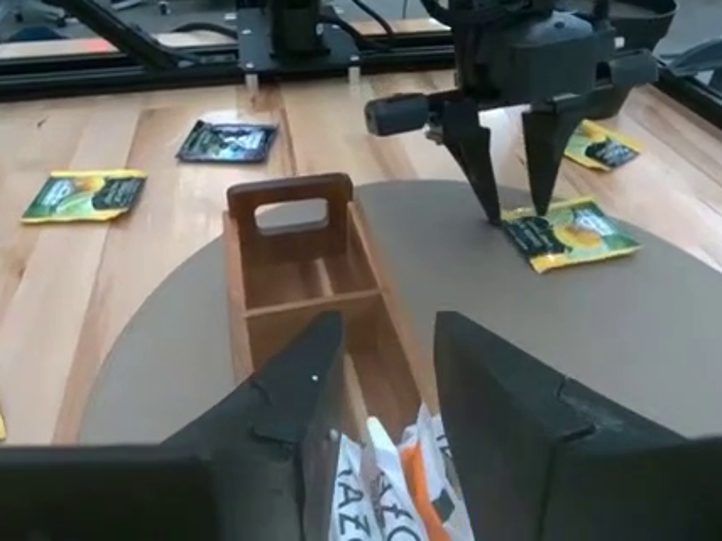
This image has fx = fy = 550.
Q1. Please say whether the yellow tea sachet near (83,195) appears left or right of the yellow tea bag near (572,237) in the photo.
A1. Left.

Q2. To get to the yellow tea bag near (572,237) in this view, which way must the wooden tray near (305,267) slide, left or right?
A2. Right.

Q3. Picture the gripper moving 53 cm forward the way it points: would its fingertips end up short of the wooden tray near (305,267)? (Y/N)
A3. N.

